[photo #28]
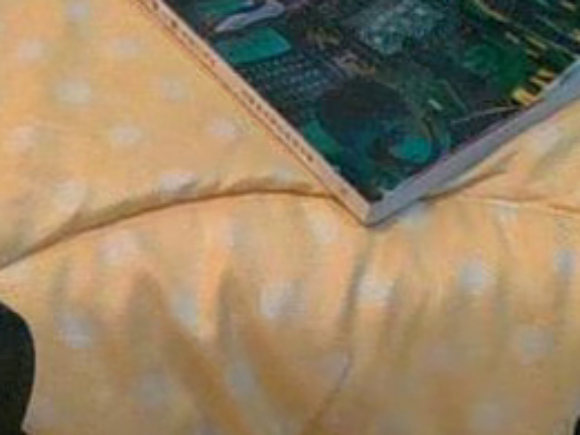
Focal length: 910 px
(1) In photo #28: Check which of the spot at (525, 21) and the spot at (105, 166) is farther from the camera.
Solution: the spot at (525, 21)
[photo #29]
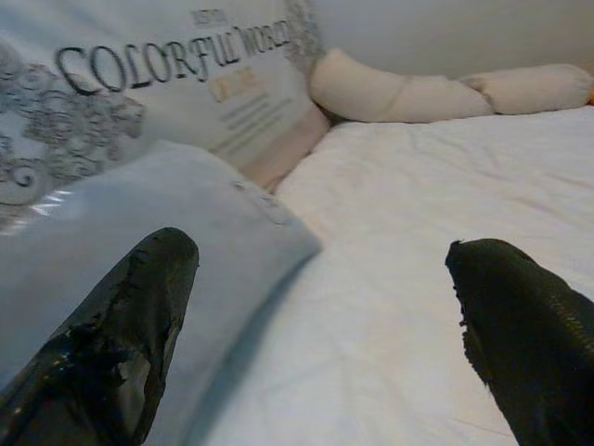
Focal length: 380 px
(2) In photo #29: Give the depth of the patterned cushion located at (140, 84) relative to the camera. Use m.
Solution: 0.517 m
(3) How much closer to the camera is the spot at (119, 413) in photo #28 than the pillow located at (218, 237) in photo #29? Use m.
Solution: 0.093 m
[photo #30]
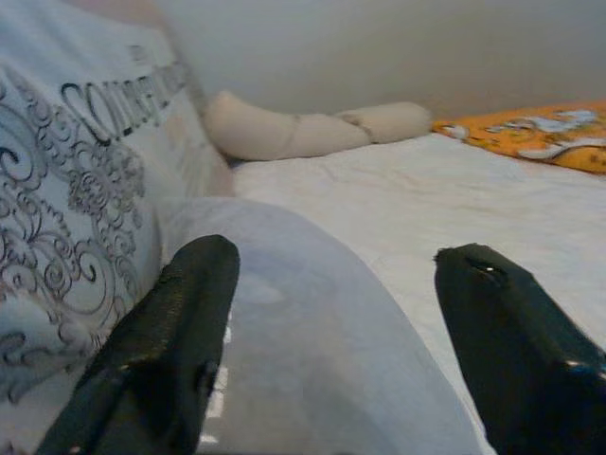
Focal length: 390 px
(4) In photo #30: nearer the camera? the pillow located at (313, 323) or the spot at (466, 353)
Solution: the spot at (466, 353)
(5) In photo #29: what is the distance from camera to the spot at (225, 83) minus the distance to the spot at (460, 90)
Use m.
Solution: -0.327 m
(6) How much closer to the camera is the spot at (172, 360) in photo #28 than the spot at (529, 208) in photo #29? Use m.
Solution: 0.328 m
